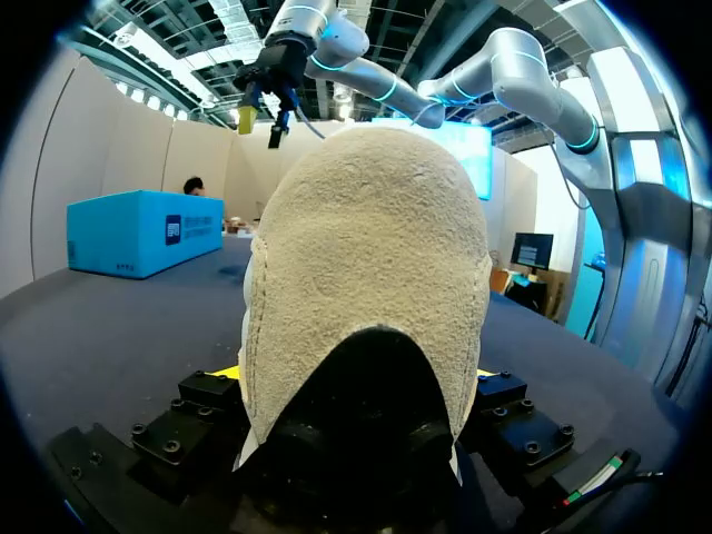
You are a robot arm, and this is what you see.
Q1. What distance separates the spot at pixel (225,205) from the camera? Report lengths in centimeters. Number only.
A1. 223.6

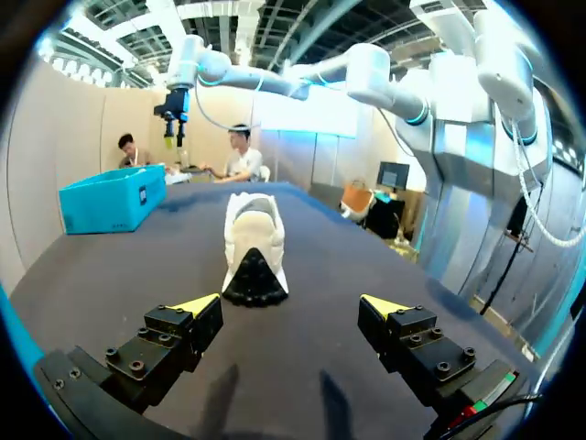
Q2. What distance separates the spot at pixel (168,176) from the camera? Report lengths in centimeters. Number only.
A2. 141.7

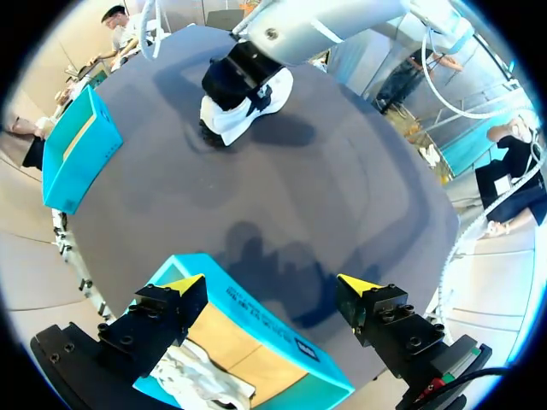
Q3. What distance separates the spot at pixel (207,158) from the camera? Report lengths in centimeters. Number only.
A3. 37.3

